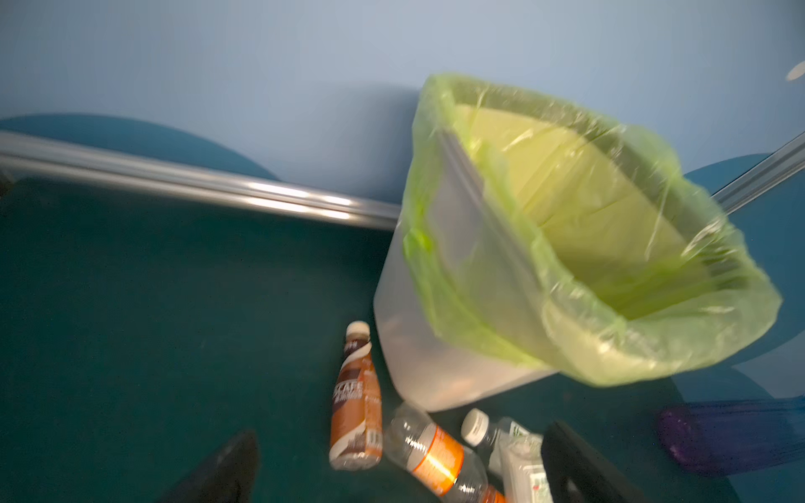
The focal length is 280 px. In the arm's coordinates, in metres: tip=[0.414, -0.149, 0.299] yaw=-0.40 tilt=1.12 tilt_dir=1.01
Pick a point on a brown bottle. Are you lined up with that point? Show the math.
Brown bottle: pixel (356, 434)
Where the gripper would land, going straight down: (314, 473)
Error right in the picture ≈ 0.032 m
Error up in the picture ≈ 0.030 m
Picture right, in the arm's axes = (cos(yaw), sin(yaw)) = (cos(-0.40), sin(-0.40)) = (0.921, -0.389)
Picture up, in the arm's axes = (-sin(yaw), cos(yaw)) = (0.389, 0.921)
Move = error right * picture right + error up * picture up = 0.032 * (0.921, -0.389) + 0.030 * (0.389, 0.921) = (0.041, 0.015) m
Goal = tip + move = (0.414, -0.149) + (0.041, 0.015) = (0.455, -0.134) m
Distance to move = sqrt(0.041^2 + 0.015^2) = 0.044 m
Lined up (within 0.02 m)? 0.044 >= 0.02, so no
